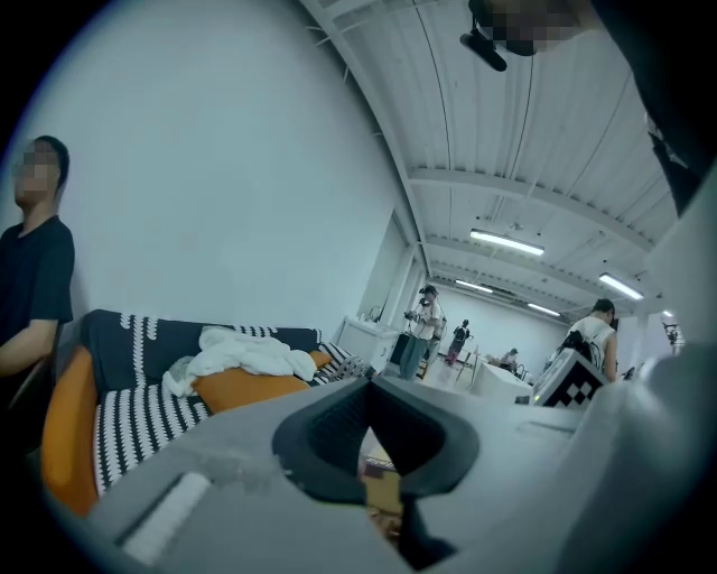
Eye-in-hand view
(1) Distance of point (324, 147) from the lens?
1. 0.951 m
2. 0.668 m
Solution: 1.
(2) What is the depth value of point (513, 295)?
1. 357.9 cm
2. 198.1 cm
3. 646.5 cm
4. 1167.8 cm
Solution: 1.
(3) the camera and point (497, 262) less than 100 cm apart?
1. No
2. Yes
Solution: 1.
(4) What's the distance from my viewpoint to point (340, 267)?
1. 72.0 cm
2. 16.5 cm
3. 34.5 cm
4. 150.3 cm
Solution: 4.
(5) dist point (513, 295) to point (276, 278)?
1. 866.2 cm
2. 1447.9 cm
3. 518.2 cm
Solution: 3.
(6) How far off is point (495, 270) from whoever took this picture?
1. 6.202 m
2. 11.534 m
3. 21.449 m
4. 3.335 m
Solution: 4.
